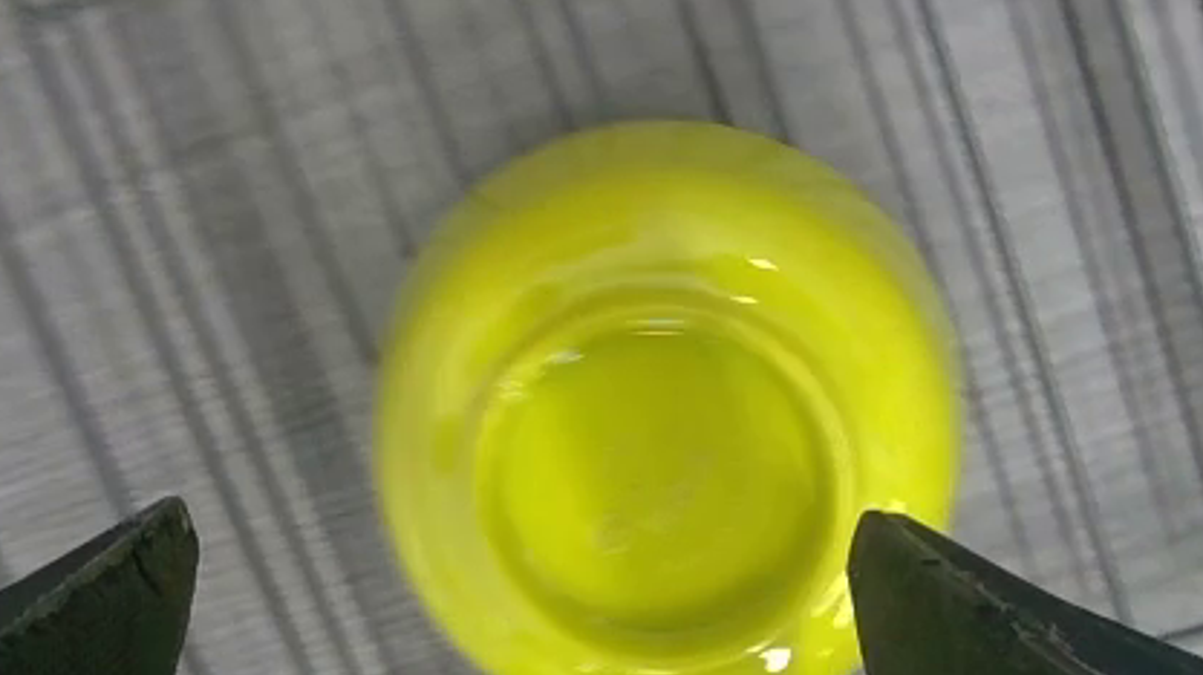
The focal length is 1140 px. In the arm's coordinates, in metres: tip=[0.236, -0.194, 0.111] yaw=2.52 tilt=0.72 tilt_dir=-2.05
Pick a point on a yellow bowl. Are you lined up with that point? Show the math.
Yellow bowl: at (667, 364)
Where the gripper would land if lowered vertically: (554, 486)
Gap right in the image ≈ 0.017 m
Gap up in the image ≈ 0.019 m
Image right, in the arm's axes = (cos(yaw), sin(yaw)) = (cos(2.52), sin(2.52)) = (-0.813, 0.582)
Image up, in the arm's axes = (-sin(yaw), cos(yaw)) = (-0.582, -0.813)
Move = gap right · image right + gap up · image up = 0.017 · (-0.813, 0.582) + 0.019 · (-0.582, -0.813) = (-0.025, -0.006) m
New position = tip + move = (0.236, -0.194) + (-0.025, -0.006) = (0.211, -0.200) m
Distance to move = √((-0.025)² + (-0.006)²) = 0.026 m
Lined up (within 0.02 m)? 0.026 ≥ 0.02, so no
